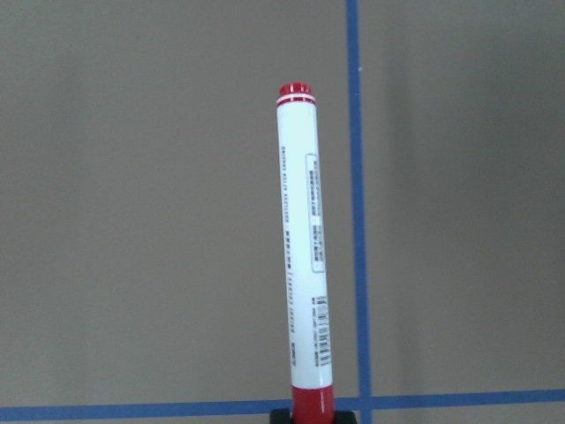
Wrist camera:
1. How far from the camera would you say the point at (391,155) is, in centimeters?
35.8 cm, roughly.
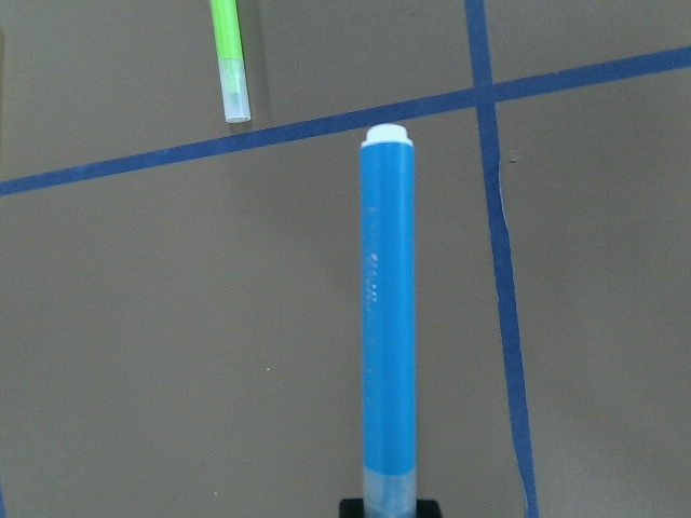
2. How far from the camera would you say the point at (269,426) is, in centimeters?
32.5 cm, roughly.
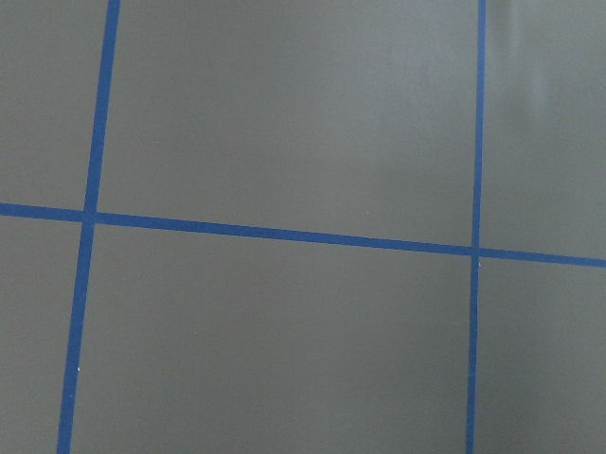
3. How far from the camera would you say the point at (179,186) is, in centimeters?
40.5 cm, roughly.
